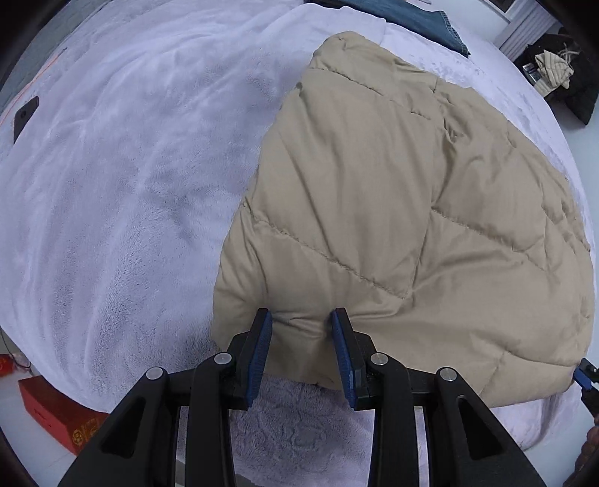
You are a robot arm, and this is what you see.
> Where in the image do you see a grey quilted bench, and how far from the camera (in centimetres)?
I don't see the grey quilted bench anywhere in the frame.
> Where in the image do you see a beige quilted jacket, and how far from the camera (in centimetres)?
x=393, y=195, 11.5 cm
> What's the distance to point x=221, y=228 from the camera position? Reply in plain English.
15.0 cm or so.
